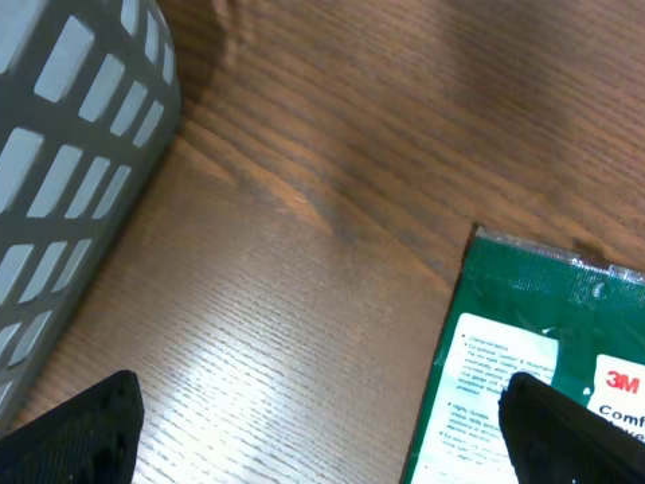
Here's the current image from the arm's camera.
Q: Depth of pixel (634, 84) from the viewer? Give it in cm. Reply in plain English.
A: The distance between the lens and pixel (634, 84) is 23.0 cm.
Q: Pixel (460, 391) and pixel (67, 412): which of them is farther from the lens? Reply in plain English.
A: Between pixel (460, 391) and pixel (67, 412), the object deeper in the scene is pixel (460, 391).
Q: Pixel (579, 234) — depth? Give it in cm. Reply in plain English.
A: Looking through the camera, pixel (579, 234) is about 22.9 cm away.
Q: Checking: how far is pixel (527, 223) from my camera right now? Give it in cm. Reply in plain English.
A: The estimated depth of pixel (527, 223) from the camera is 23.0 cm.
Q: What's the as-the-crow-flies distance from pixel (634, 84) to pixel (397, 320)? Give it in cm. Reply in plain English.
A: In the real scene, pixel (634, 84) and pixel (397, 320) are separated by 17.7 cm, point to point.
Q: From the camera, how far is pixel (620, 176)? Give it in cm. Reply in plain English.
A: The depth of pixel (620, 176) is 22.9 cm.
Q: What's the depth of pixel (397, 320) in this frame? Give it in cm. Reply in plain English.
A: The depth of pixel (397, 320) is 23.1 cm.
